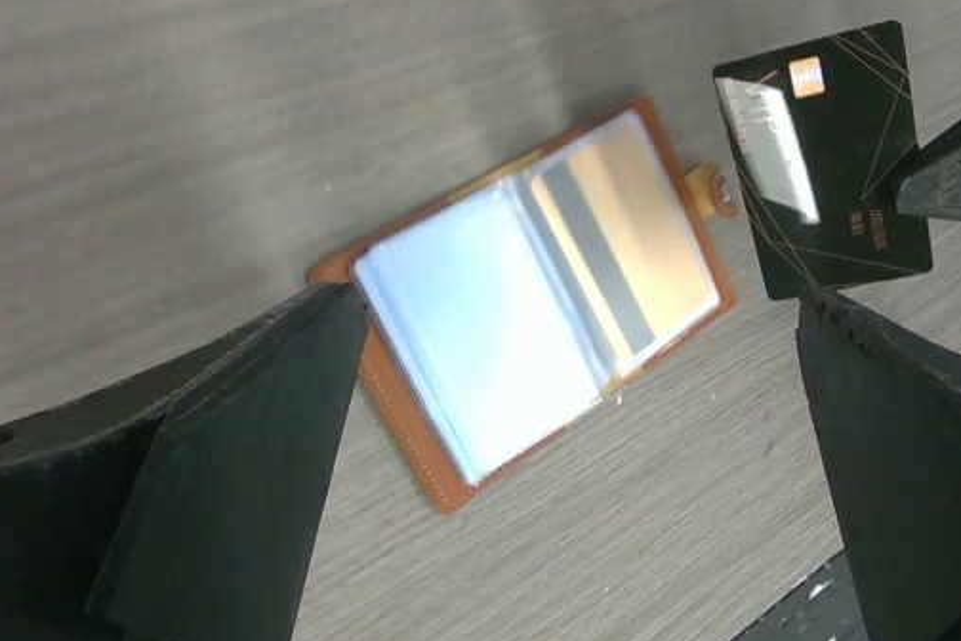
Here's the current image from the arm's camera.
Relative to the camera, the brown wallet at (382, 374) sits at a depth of 26.5 centimetres.
